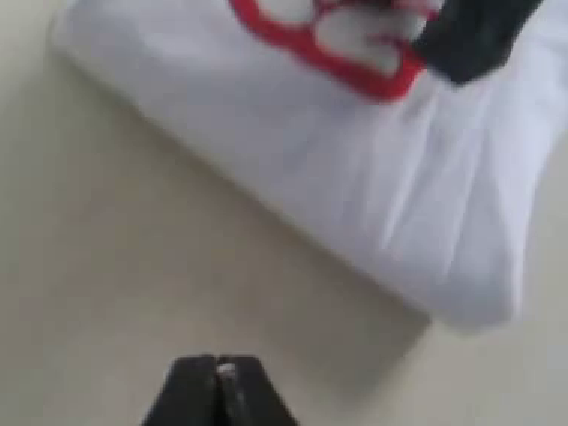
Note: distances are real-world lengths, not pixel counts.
Point x=336, y=383 and point x=11, y=339 are 13.1 cm apart.
As the crow flies, point x=255, y=204 to point x=26, y=192 is 9.6 cm.
In camera coordinates, point x=11, y=339 has a depth of 28.6 cm.
Point x=514, y=362 lies at a distance from point x=155, y=48 of about 19.4 cm.
In camera coordinates, point x=255, y=204 has a depth of 30.6 cm.
